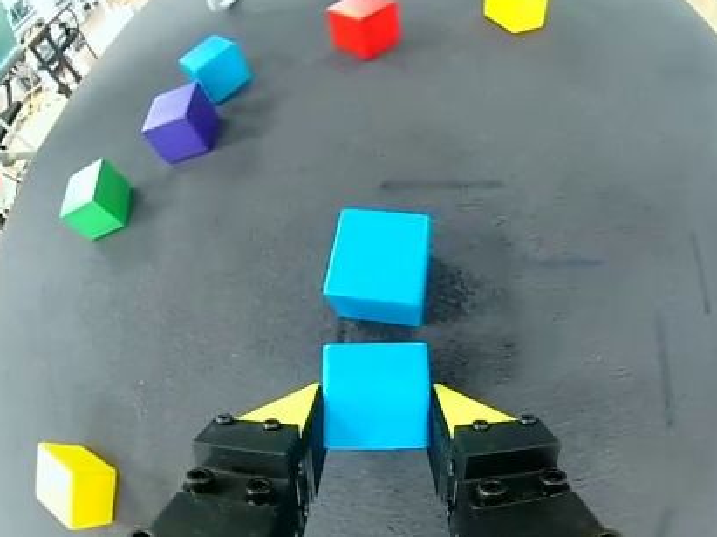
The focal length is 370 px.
Teleop here, how wide is the blue cube so I can set the jaws? Tell me briefly. -> My estimate is 0.028 m.
Depth to the blue cube, please. Tell me briefly. -> Somewhere near 0.094 m.
